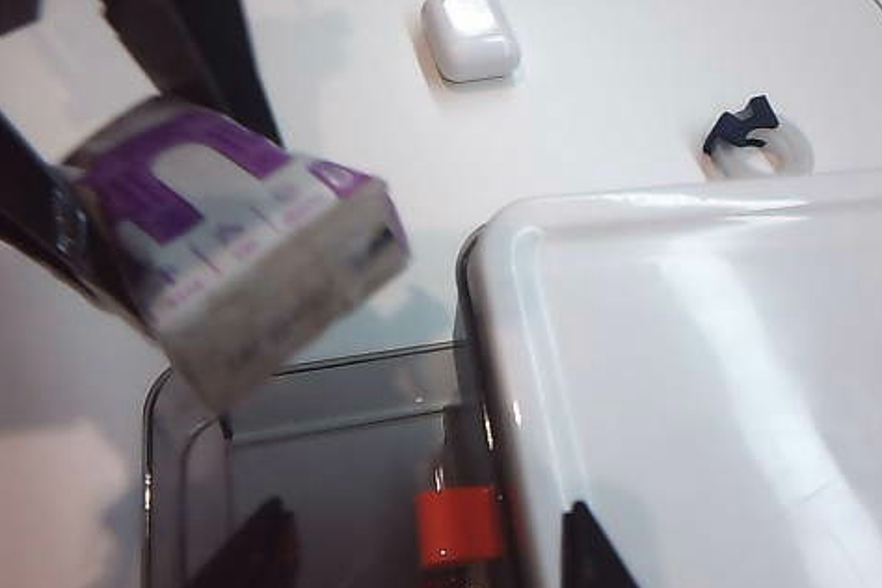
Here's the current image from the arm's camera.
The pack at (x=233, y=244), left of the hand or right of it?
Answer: left
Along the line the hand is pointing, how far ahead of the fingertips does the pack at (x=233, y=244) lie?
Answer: 6.7 centimeters
